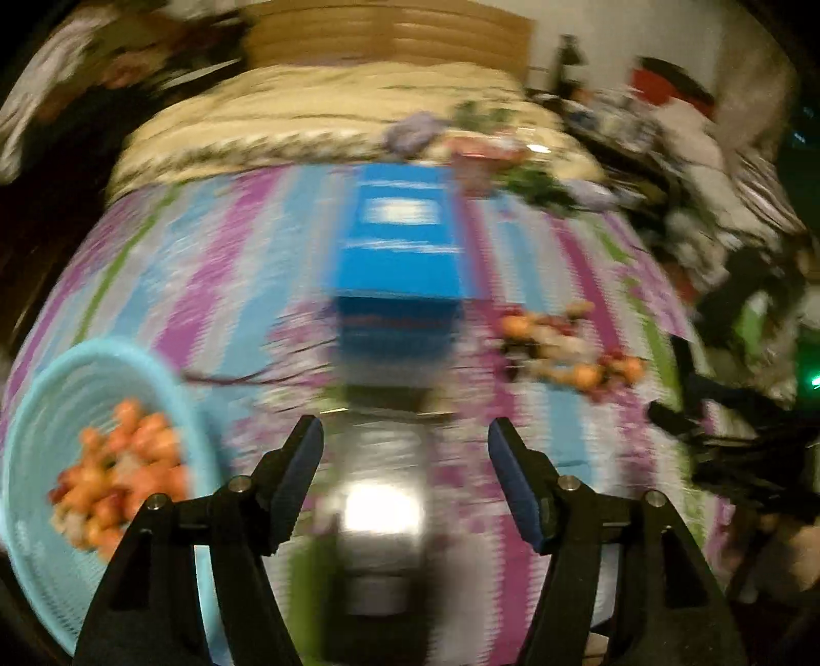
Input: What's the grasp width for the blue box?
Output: 74 mm
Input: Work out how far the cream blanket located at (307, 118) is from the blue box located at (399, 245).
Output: 730 mm
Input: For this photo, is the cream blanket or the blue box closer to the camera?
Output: the blue box
